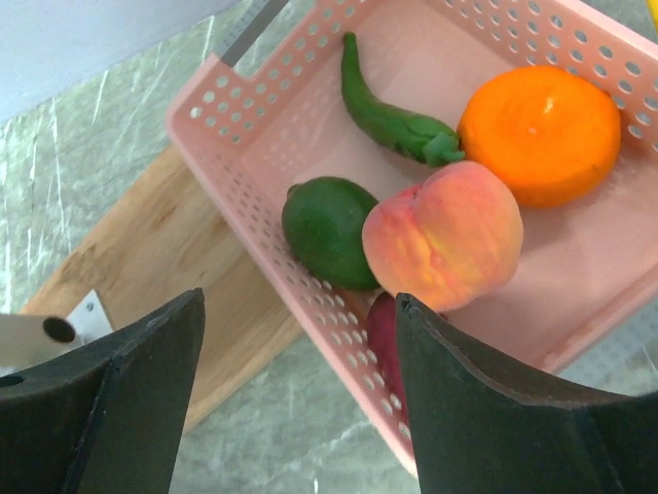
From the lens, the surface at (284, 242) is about 0.311 m away.
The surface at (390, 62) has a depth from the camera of 0.340 m.
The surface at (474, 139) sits 0.249 m from the camera.
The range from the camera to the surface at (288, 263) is 0.289 m.
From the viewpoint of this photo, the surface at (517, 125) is 0.242 m away.
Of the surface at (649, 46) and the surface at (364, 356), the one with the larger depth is the surface at (364, 356).
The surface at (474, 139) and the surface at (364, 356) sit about 0.136 m from each other.
